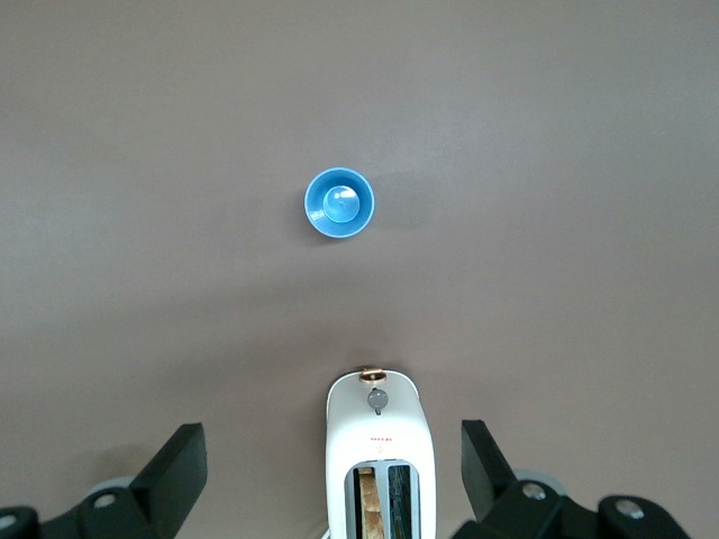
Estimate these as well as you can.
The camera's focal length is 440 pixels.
As seen in the photo, which lies farther from the camera: the surface at (310, 299) or the surface at (400, 449)? The surface at (310, 299).
Tell me the distance from the camera to the surface at (556, 134). In mm, please. No need to be exact. Don't use digits. Six hundred two millimetres.
How far off is the surface at (310, 299) from the surface at (296, 92), in mm? No need to be exact. Don't use digits. Two hundred eighty-eight millimetres.
Camera-to-surface at (67, 101) range, in mm? No need to be exact. Don't use digits. Five hundred eighty-eight millimetres.
Is the surface at (296, 92) in excess of 700 millimetres from the lens? (Y/N) N.
depth from camera for the surface at (375, 100)
In mm, please. No need to be exact. Don't use digits. Five hundred ninety-three millimetres.
